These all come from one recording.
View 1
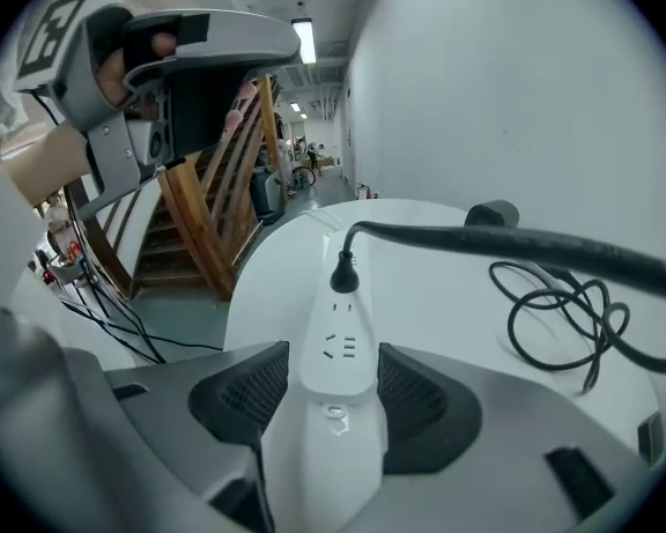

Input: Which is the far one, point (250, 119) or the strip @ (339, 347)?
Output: Point (250, 119).
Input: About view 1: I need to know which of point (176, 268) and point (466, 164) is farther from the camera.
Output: Point (176, 268).
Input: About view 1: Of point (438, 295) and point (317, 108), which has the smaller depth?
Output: Point (438, 295).
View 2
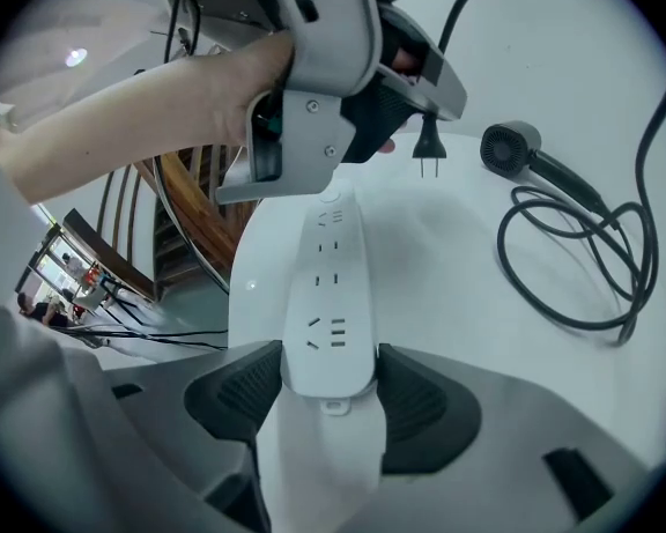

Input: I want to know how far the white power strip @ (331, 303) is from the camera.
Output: 0.104 meters.
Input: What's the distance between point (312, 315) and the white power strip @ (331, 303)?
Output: 0.013 meters.
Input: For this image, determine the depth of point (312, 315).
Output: 0.102 meters.
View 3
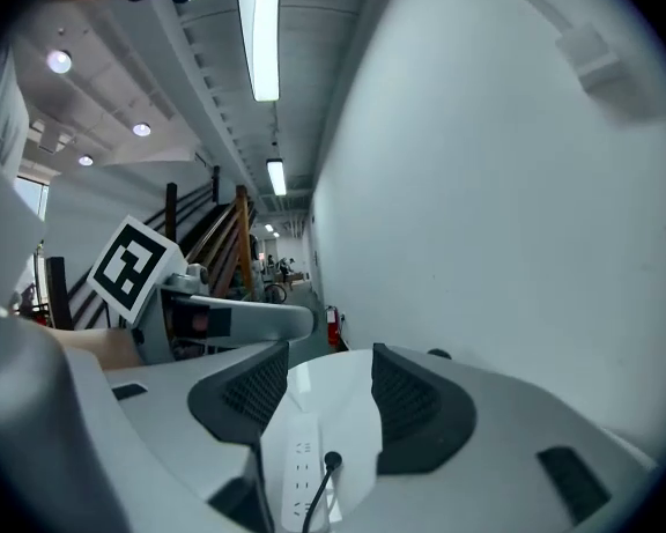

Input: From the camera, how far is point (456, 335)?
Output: 0.428 meters.
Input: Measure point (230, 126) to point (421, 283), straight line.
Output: 2.285 meters.
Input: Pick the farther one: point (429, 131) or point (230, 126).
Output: Point (230, 126).
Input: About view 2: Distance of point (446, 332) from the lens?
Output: 0.103 meters.
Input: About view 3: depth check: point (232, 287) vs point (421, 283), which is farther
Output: Point (232, 287).
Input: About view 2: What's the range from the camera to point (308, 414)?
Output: 0.094 meters.
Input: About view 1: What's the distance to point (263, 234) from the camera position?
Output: 1.970 meters.
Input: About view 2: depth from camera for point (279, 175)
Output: 0.081 meters.
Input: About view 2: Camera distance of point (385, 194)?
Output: 0.209 meters.
